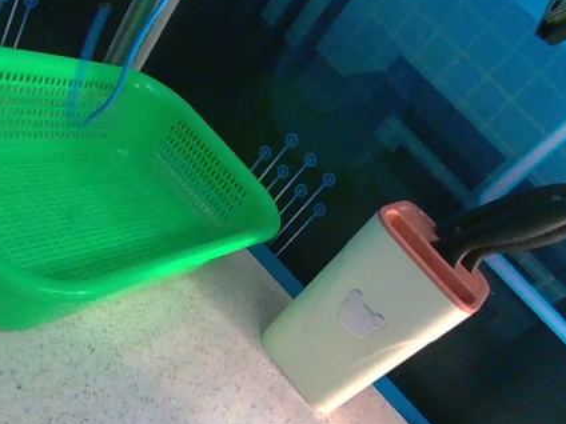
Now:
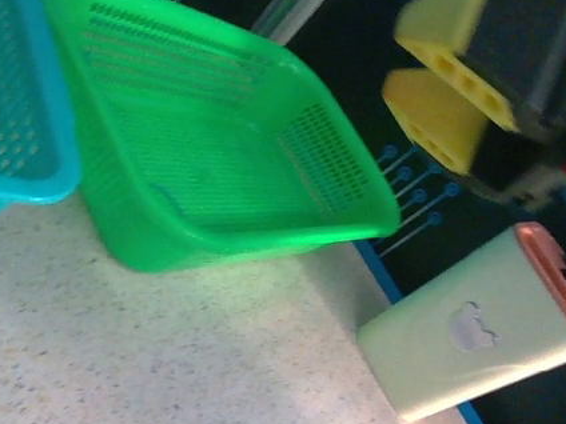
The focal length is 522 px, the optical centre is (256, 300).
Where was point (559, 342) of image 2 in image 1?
[439, 312]
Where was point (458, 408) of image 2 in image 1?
[374, 387]
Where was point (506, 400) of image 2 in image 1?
[419, 369]
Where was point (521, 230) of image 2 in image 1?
[387, 212]
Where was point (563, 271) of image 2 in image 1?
[434, 243]
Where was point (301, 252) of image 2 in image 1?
[188, 272]
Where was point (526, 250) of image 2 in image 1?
[393, 232]
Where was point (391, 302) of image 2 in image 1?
[292, 298]
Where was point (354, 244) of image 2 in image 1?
[247, 250]
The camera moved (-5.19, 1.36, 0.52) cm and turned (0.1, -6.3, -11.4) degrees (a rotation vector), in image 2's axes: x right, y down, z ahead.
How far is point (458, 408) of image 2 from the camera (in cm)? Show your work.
In image 1: (374, 387)
Lens distortion: small
Without the rotation = (374, 387) rotated by (-0.1, 6.3, 11.4) degrees = (415, 419)
Shift in x = 415 - 458 = -43 px
Pixels from centre = 415 - 256 = 159 px
Depth = (focal length * move right - pixels from centre * move ahead) / shift = (522 * (-5.19) - 159 * 0.52) / (-43) = (-2709.18 - 82.68) / (-43) = -2791.86 / (-43) = 64.9 cm
